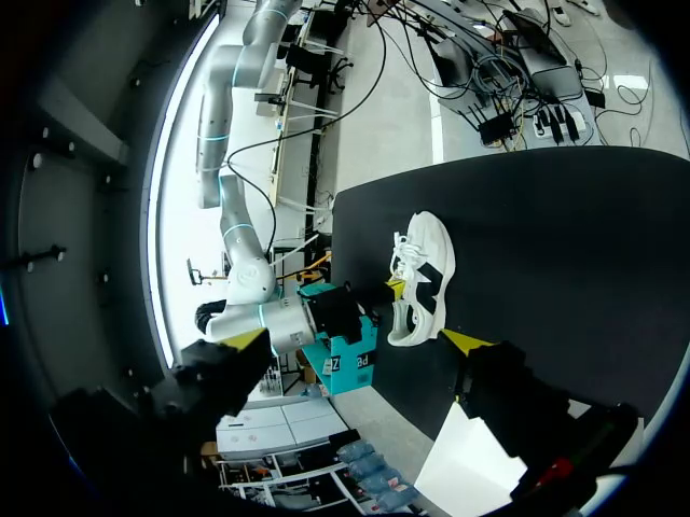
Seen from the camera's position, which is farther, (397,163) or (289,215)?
(289,215)

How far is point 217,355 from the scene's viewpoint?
0.069 metres

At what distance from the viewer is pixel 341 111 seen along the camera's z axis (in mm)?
2734

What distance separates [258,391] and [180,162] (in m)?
3.742

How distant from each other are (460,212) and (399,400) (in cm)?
55.9

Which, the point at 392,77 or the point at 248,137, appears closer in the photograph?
the point at 392,77

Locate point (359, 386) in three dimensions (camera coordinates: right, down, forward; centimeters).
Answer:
(2.2, 46.4, 67.7)

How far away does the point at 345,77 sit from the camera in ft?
8.539

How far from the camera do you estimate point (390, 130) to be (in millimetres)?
1819

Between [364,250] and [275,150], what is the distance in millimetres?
2892

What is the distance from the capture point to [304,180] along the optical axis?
3464 millimetres

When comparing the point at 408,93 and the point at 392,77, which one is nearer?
the point at 408,93

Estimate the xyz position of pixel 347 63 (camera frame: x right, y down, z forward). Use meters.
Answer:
(-0.081, -2.827, 2.546)

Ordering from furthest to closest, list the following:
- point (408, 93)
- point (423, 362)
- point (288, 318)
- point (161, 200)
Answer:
point (161, 200)
point (408, 93)
point (423, 362)
point (288, 318)

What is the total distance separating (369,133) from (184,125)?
280.4 centimetres

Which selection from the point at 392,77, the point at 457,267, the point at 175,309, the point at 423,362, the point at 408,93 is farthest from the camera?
the point at 175,309

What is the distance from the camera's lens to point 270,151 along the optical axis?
10.105 ft

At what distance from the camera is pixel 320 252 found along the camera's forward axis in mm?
3126

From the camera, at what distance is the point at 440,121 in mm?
1294

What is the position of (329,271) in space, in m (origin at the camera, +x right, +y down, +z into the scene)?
(-0.299, 0.268, 2.851)

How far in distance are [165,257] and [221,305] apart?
1.258 meters

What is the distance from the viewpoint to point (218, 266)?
2.884 m

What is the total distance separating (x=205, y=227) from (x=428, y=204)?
3.209m
